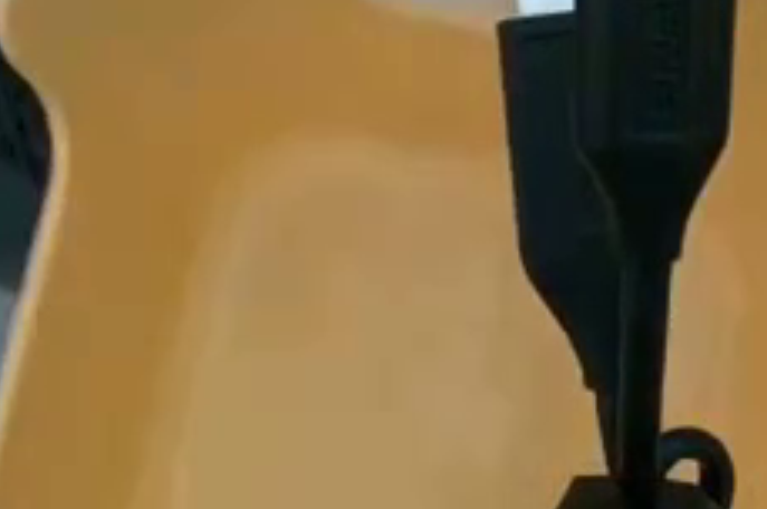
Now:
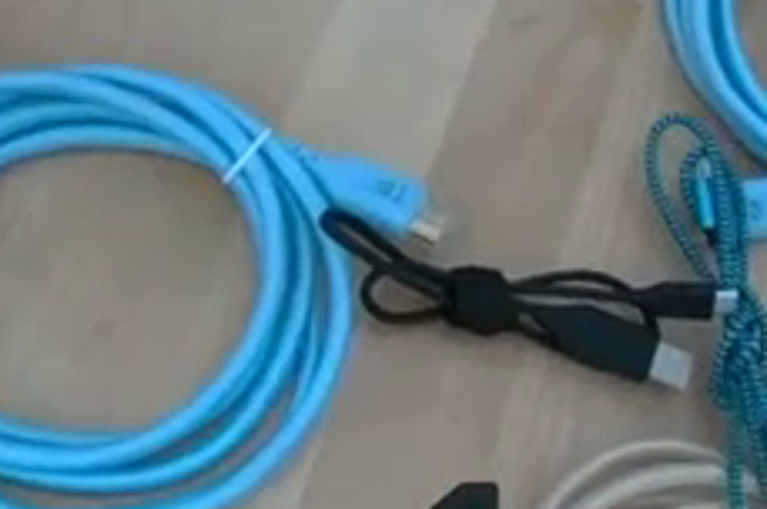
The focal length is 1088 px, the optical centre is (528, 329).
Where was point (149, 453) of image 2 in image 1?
out of view
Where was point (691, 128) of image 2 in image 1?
out of view
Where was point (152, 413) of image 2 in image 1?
out of view
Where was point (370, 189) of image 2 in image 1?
out of view
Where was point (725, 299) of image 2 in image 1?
out of view
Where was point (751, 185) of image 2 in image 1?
out of view
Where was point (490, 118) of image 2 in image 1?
out of view
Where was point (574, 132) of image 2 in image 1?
out of view
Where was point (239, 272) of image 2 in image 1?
out of view
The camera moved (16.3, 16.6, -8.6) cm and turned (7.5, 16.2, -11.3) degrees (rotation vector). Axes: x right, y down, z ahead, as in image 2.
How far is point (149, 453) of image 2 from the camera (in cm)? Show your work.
Match in image 1: out of view, so can't triangulate
Depth by eye ≈ 28.3 cm
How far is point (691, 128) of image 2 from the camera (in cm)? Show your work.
Match in image 1: out of view, so can't triangulate
Depth by eye ≈ 37.0 cm
